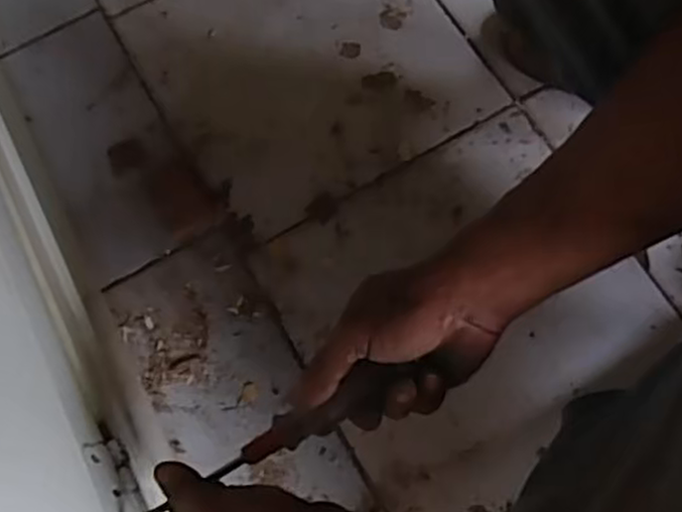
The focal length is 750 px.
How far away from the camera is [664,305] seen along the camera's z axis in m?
0.687

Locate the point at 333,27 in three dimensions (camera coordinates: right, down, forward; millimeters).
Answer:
(-8, -246, 795)

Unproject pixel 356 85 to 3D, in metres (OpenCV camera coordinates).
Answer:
(0.016, -0.179, 0.774)

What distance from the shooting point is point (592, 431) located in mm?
442

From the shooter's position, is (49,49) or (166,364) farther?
(49,49)

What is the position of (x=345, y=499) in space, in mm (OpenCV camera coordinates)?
(3, 208, 649)

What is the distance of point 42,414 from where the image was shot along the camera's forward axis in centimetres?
50.7

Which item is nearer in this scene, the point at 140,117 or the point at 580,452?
the point at 580,452

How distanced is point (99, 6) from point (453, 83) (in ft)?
1.305

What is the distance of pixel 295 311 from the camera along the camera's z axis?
27.58 inches

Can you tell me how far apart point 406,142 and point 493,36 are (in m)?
0.141

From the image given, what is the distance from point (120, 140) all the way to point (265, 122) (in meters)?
0.150

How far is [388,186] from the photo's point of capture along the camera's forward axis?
28.90 inches

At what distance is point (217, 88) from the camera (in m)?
0.774

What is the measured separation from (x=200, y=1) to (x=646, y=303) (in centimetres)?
55.3

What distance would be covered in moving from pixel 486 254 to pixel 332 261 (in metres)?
0.299

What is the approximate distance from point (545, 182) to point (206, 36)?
1.695 feet

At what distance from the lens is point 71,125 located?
770 mm

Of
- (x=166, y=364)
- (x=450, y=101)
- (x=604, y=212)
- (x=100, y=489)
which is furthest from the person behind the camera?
(x=450, y=101)

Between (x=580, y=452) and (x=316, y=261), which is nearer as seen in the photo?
(x=580, y=452)

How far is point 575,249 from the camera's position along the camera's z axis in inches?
16.13

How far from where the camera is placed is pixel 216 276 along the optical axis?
2.343 ft

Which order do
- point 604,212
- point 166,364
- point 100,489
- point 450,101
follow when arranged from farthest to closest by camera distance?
point 450,101
point 166,364
point 100,489
point 604,212
